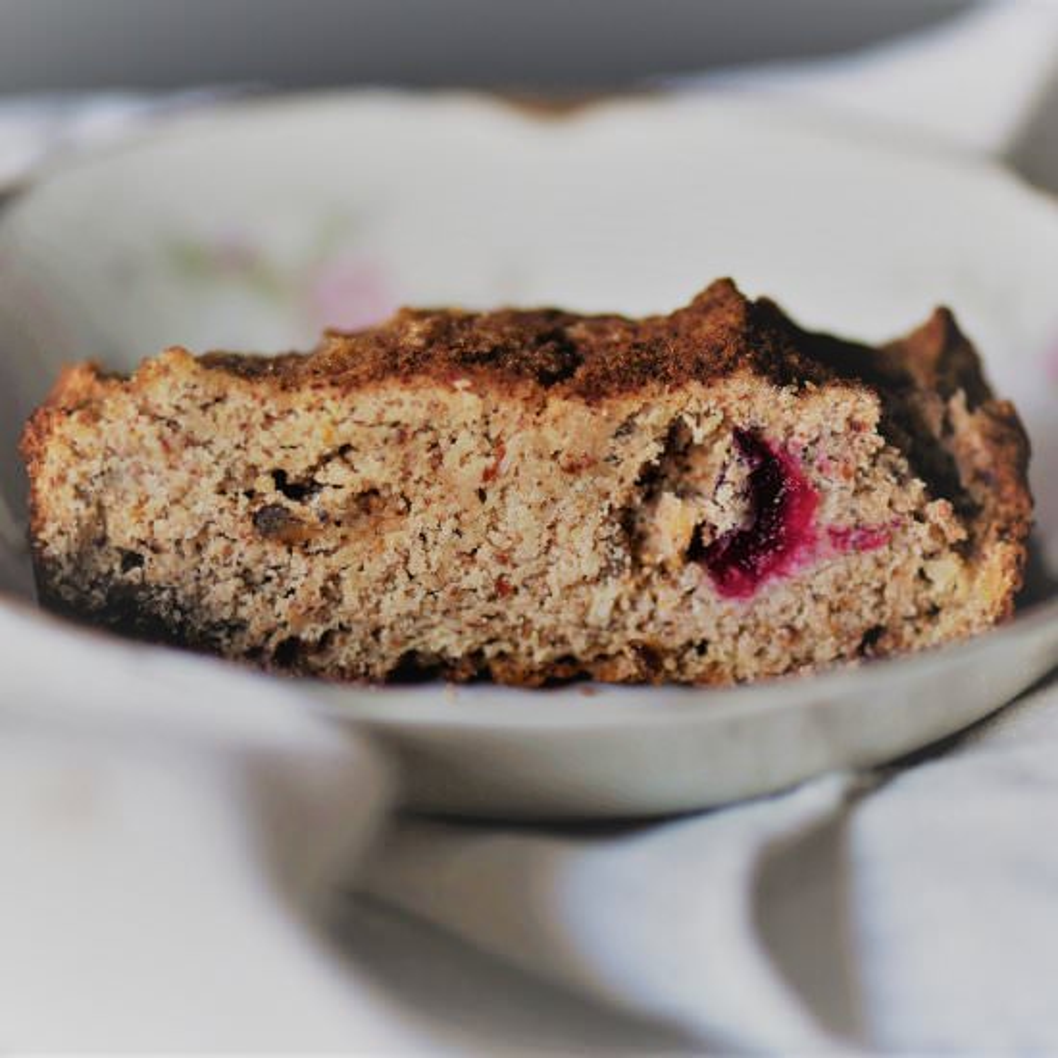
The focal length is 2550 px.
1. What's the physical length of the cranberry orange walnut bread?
Estimated 10.3 cm.
